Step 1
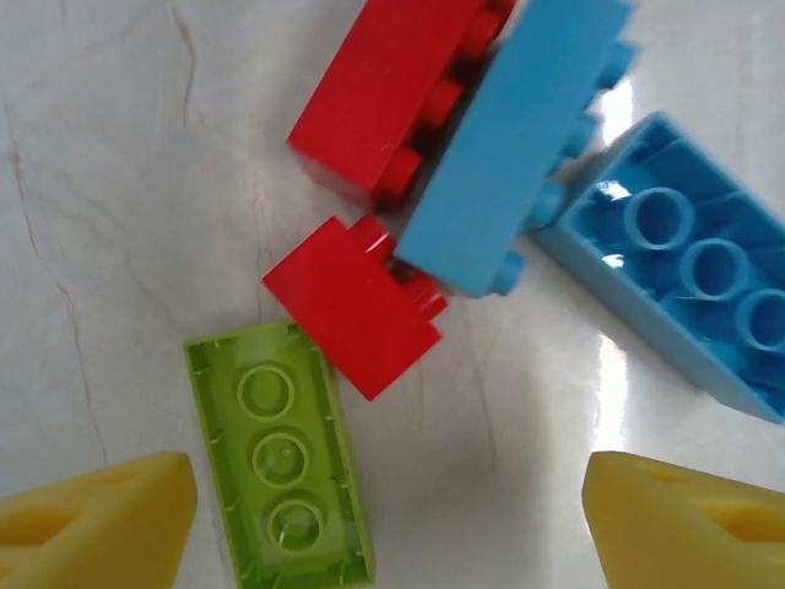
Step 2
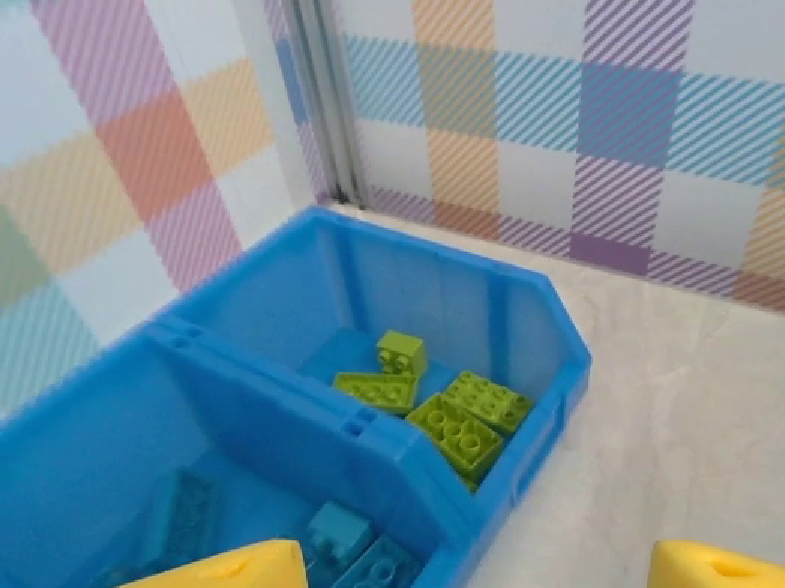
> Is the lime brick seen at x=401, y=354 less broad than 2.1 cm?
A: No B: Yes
A: No
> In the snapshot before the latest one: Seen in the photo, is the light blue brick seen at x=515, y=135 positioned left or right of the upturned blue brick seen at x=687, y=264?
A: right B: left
B: left
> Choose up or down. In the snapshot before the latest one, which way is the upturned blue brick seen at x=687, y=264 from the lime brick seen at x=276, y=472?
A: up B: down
A: up
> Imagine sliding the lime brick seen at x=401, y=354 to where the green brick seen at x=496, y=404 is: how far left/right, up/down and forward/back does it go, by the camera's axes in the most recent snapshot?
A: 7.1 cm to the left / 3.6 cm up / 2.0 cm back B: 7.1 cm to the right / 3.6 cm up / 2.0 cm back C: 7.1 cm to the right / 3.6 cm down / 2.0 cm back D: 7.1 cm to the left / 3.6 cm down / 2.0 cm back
C: 7.1 cm to the right / 3.6 cm down / 2.0 cm back
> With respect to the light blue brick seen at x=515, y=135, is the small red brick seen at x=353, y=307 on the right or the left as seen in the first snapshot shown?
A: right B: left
B: left
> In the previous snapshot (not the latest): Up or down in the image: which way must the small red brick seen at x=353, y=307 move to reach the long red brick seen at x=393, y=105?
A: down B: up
B: up
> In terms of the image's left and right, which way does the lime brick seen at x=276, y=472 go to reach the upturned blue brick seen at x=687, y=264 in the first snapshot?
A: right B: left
A: right
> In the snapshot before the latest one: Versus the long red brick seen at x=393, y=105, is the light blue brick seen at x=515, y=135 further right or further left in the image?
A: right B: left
A: right
